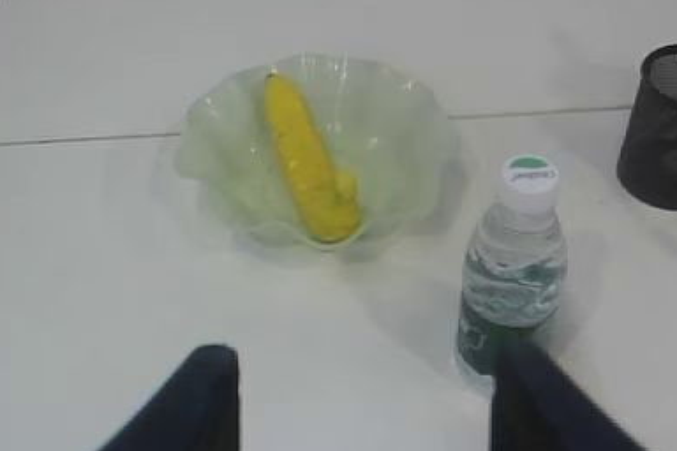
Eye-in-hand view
Input: Give your best guess for how wide the pale green ruffled plate at [381, 122] is. Give it in cm. Format: JSON
Output: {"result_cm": 20.8}
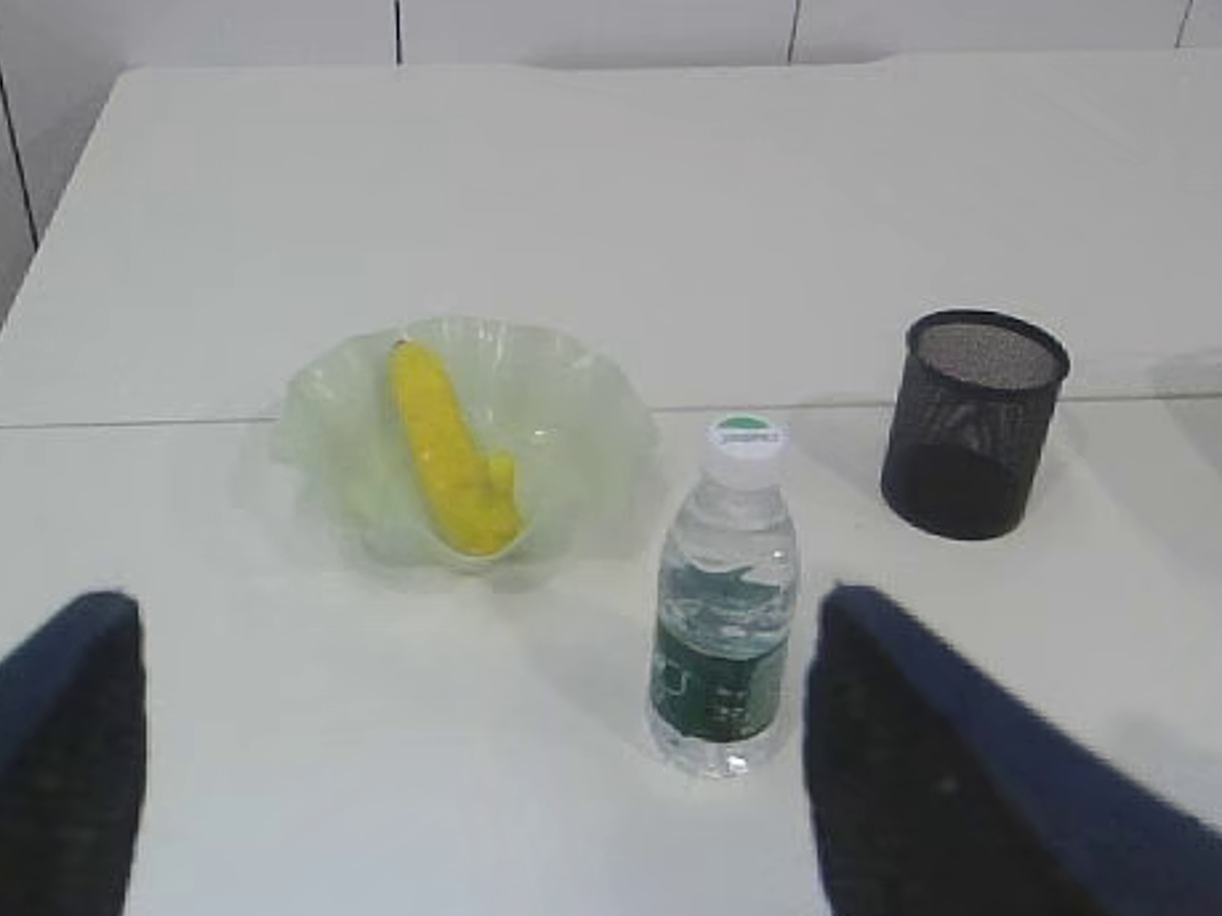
Input: Give your best guess for how wide the bottle at [730, 552] is. Give it in cm. Format: JSON
Output: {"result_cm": 5.8}
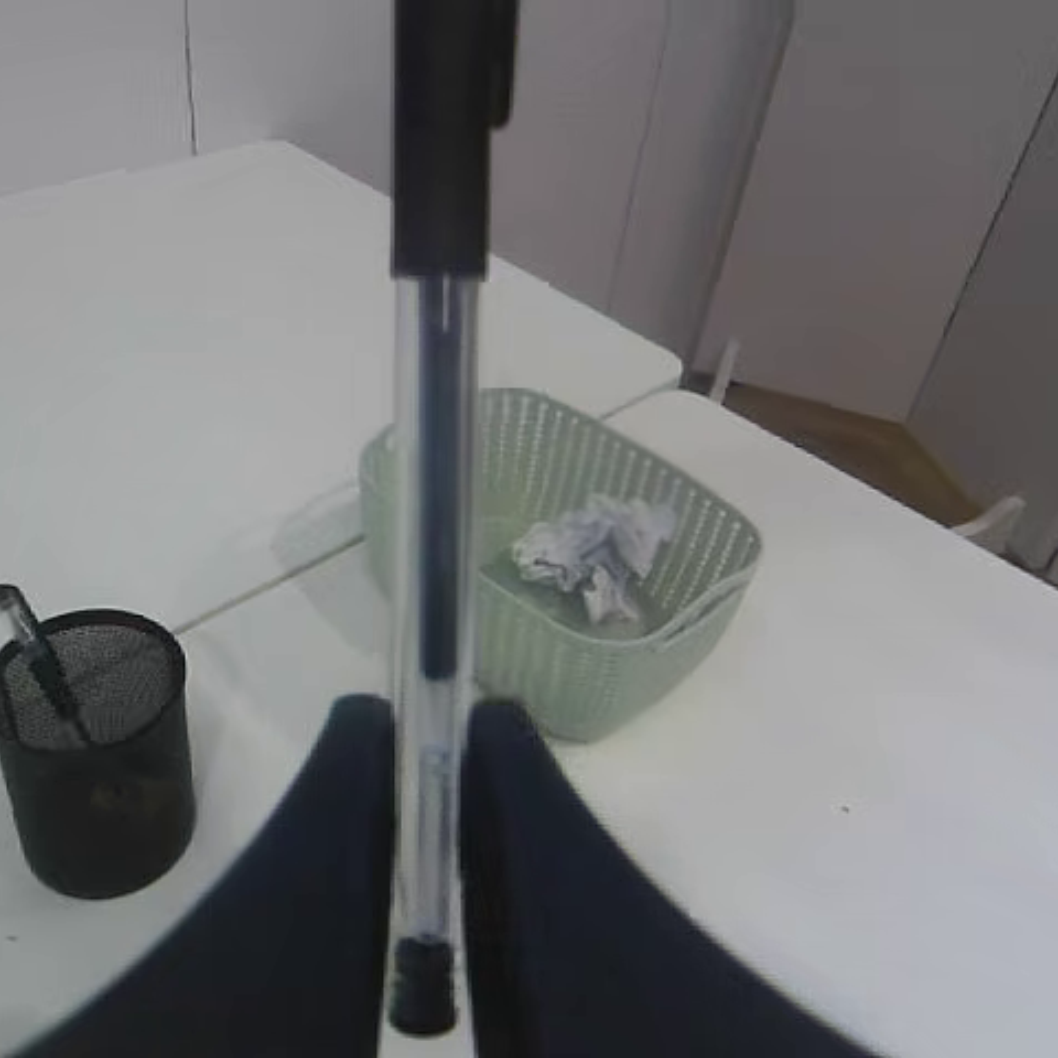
Input: Give your best guess for how wide the pen holder at [102, 794] is. Give it in cm. Format: JSON
Output: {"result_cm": 7.6}
